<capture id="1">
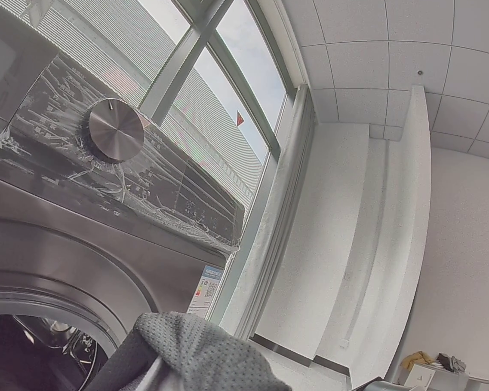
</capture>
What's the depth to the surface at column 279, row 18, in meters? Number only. 1.77
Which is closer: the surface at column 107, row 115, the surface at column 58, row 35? surface at column 107, row 115
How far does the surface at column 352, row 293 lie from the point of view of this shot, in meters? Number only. 2.29
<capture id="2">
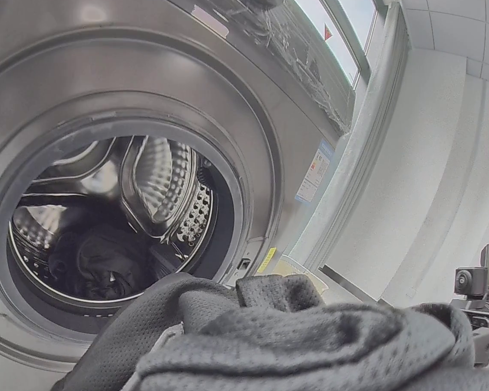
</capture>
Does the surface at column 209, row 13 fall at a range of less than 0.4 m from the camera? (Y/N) Y
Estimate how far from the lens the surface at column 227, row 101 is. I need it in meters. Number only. 0.23
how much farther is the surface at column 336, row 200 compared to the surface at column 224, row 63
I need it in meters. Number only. 1.64
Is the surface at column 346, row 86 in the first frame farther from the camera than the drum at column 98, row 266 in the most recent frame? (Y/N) Y
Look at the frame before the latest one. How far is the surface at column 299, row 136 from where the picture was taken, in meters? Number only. 2.33
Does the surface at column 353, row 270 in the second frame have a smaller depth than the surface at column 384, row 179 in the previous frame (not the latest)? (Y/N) Y
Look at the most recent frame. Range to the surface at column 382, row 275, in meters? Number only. 2.04
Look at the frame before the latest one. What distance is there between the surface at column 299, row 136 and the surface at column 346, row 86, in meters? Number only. 0.80
